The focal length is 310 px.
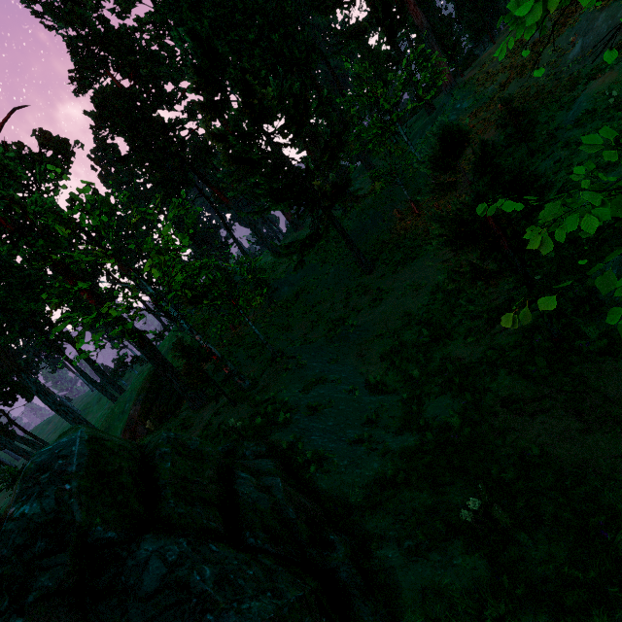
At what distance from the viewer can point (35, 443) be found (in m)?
29.5

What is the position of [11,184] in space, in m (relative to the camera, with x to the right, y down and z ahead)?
(-16.25, -6.88, 16.86)

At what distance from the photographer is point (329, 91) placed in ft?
138

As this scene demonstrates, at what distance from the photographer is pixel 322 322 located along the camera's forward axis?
22.0m

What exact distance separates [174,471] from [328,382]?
801cm

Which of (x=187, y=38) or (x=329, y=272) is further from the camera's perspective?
(x=329, y=272)

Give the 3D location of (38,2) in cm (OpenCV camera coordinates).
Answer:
(-2727, -3087, 3111)

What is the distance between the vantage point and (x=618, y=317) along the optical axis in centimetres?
212

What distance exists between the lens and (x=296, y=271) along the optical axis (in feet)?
61.2

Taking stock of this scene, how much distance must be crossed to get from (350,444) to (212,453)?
151 inches

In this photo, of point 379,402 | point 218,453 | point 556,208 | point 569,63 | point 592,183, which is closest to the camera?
point 556,208

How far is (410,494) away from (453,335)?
23.7 ft

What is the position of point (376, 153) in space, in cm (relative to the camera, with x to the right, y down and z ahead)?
(453, -1089, 2145)

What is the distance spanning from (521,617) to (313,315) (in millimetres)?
20775

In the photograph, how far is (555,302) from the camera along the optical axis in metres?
2.51

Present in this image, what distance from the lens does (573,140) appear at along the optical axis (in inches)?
576

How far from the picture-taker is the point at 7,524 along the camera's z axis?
3.95 meters

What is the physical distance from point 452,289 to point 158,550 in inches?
546

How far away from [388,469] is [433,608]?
9.62 ft

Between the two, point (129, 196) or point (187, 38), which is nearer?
point (187, 38)

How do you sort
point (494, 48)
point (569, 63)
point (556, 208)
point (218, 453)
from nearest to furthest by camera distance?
point (556, 208) < point (218, 453) < point (569, 63) < point (494, 48)

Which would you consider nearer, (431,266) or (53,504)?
(53,504)

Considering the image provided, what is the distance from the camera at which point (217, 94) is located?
17.7 m
